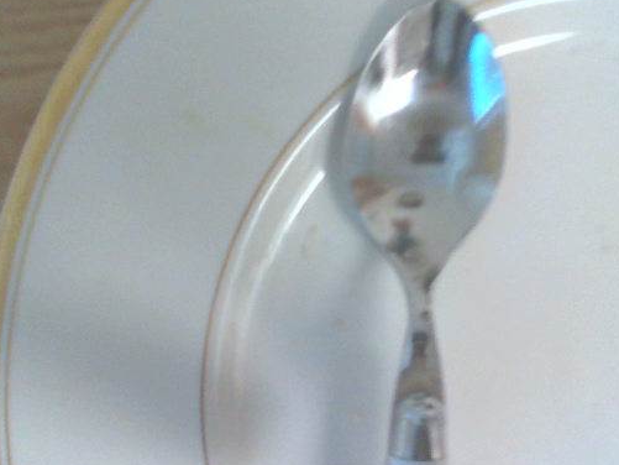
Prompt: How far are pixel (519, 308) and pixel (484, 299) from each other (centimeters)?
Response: 0.8 cm

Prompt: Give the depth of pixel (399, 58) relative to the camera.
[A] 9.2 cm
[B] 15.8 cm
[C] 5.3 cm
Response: B

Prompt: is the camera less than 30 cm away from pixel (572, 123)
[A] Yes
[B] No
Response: A

